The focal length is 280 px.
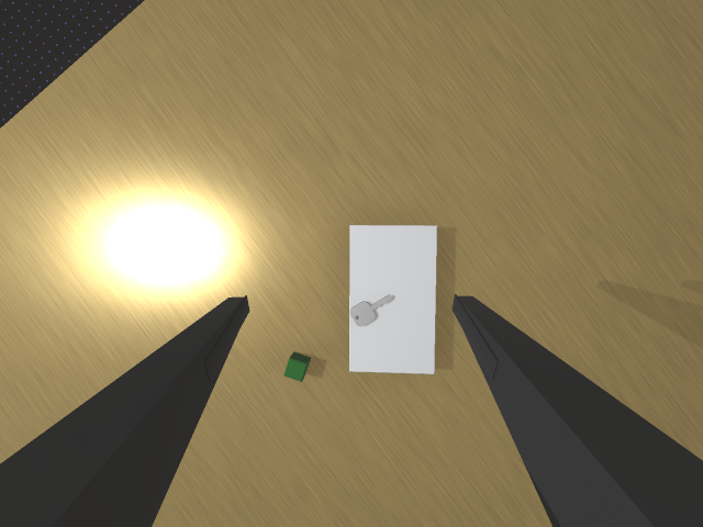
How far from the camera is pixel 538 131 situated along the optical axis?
12.54 inches

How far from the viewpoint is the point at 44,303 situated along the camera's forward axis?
0.36m

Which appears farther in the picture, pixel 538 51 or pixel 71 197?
pixel 71 197

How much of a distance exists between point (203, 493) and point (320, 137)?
0.46 m

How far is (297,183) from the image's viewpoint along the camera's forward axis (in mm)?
336

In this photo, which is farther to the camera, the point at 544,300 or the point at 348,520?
the point at 348,520

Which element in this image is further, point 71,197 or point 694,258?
point 71,197

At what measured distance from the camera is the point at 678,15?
0.31 metres

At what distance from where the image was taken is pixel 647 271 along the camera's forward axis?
1.042 ft

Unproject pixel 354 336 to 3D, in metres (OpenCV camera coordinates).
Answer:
(0.003, 0.080, 0.312)

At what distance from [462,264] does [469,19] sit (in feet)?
0.90

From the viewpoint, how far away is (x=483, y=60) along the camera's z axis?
12.56 inches

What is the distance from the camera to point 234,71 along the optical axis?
13.20 inches

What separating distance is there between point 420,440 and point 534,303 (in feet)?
0.69

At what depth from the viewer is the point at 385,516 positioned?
0.34 meters

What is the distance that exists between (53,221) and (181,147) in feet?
0.62

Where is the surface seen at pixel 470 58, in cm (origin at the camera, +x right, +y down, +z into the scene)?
(13.4, -23.0, 32.0)
